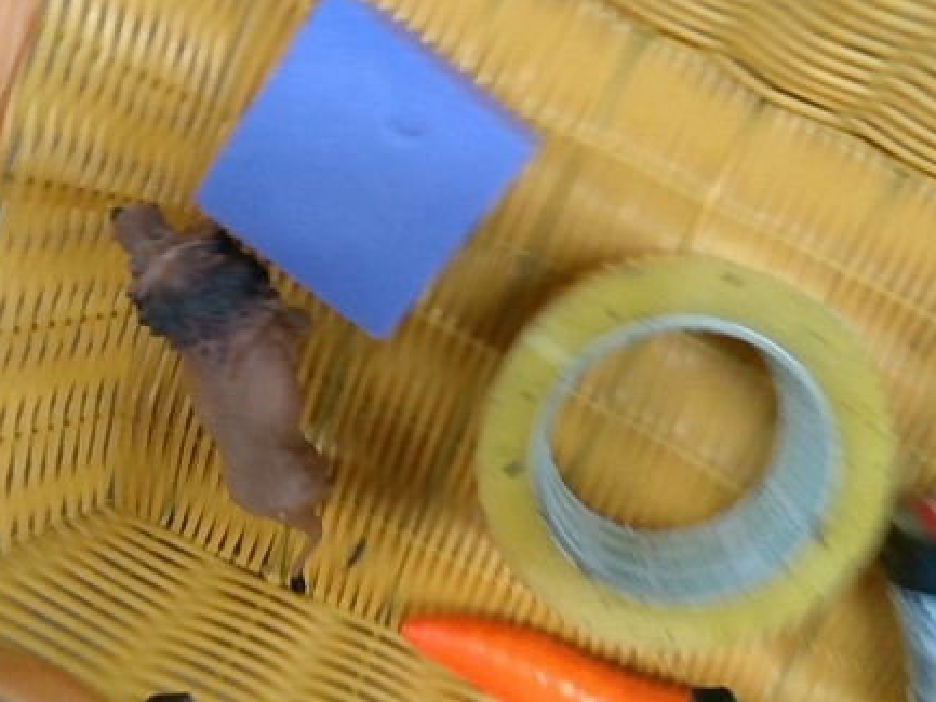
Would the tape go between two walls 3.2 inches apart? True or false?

False

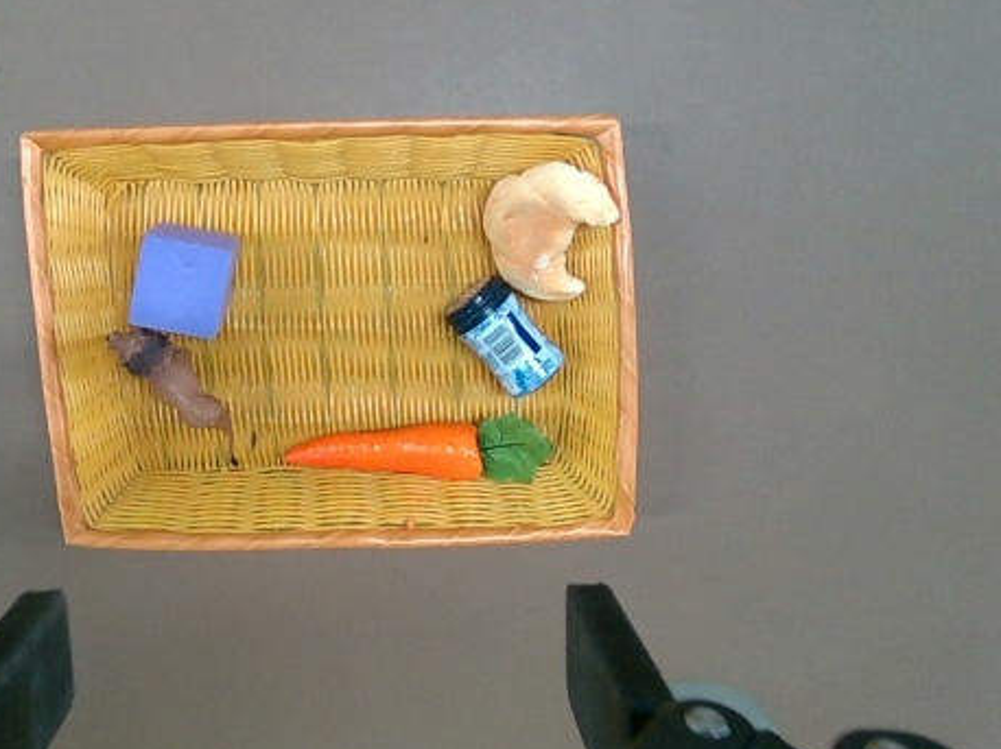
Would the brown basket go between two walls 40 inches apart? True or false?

True

